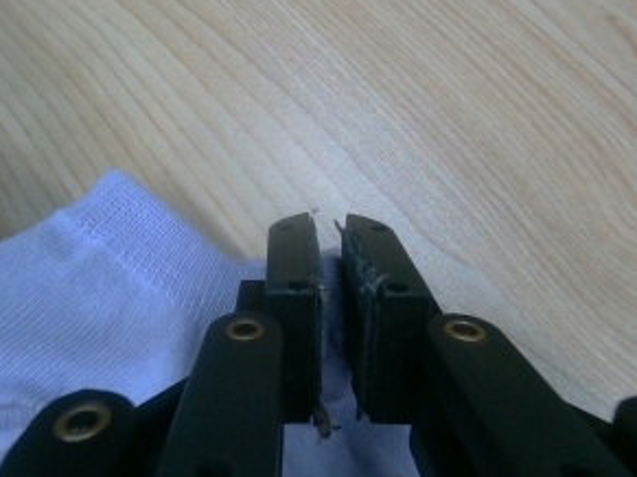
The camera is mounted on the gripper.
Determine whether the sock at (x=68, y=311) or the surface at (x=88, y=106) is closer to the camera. The sock at (x=68, y=311).
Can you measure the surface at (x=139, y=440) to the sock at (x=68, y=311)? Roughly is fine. 2 inches.
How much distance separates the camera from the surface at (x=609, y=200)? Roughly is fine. 5 inches.
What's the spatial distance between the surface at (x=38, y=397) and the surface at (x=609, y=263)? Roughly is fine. 5 inches.
